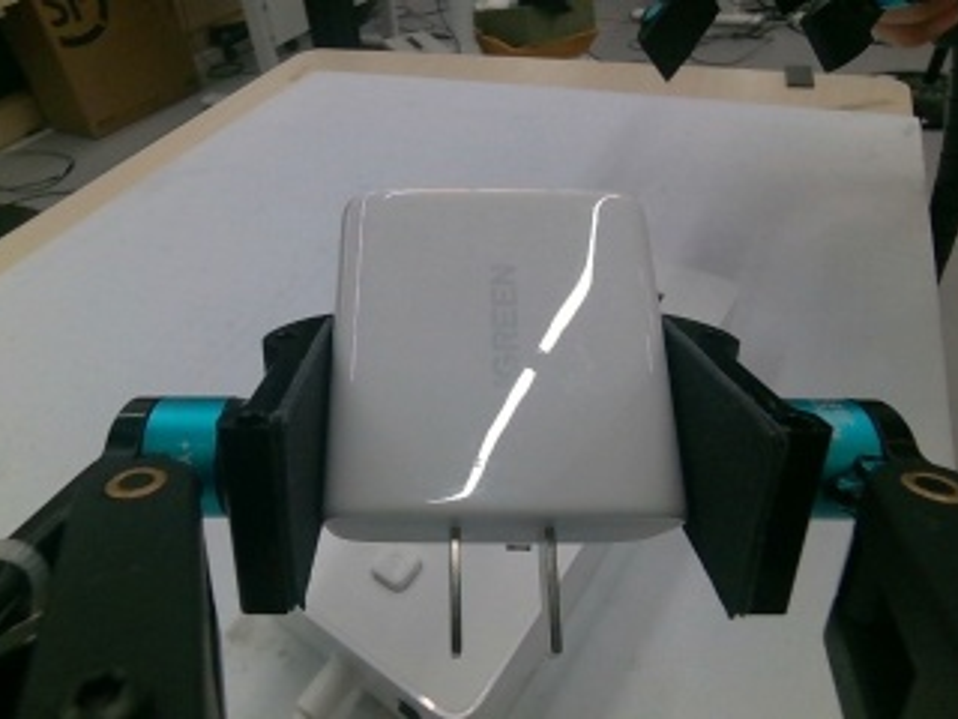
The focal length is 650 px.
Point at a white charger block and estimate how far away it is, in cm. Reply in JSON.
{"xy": [501, 429], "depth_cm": 8.8}
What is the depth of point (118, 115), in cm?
227.3
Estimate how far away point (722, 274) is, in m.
0.34
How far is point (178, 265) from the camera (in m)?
0.39
